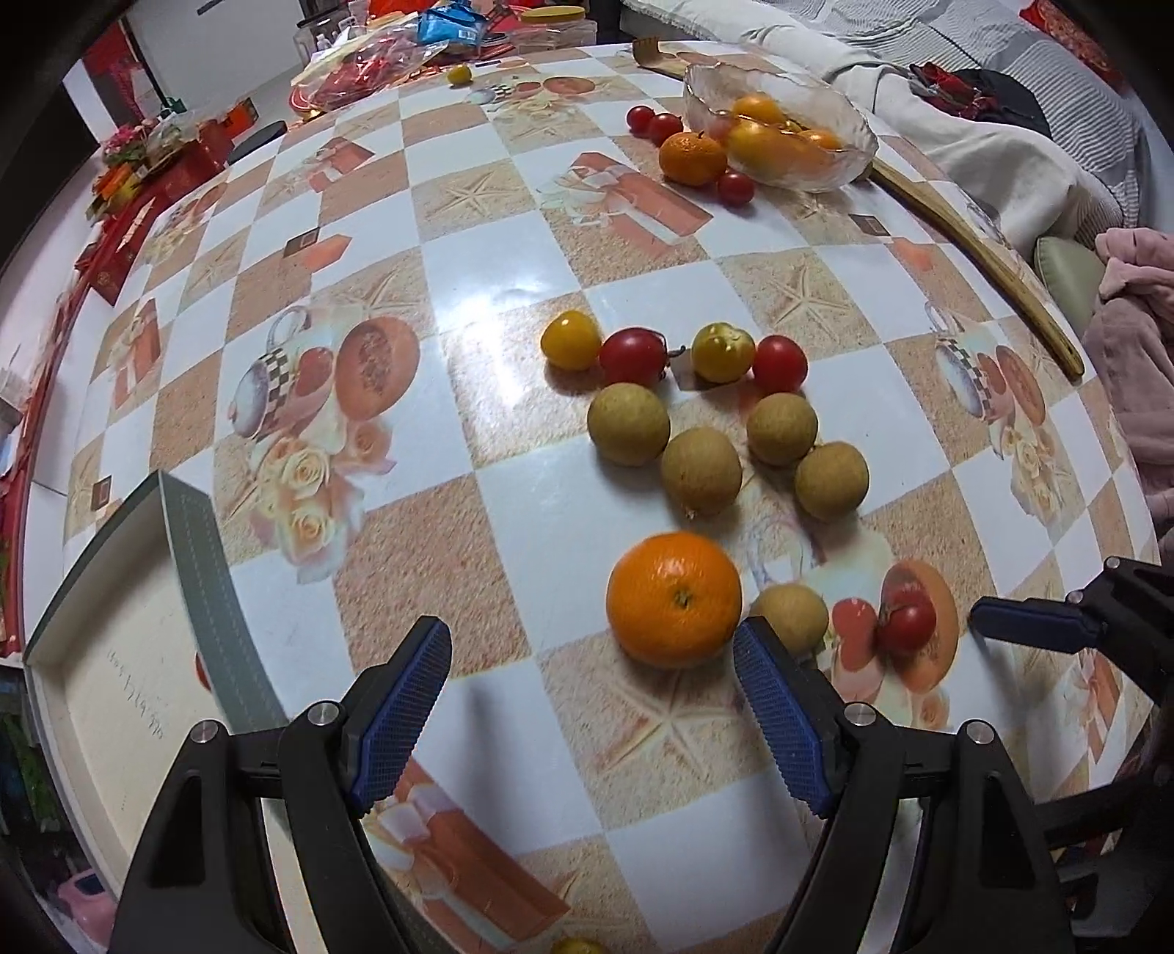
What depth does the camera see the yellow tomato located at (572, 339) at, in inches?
6.1
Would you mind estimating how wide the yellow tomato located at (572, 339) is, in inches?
0.8
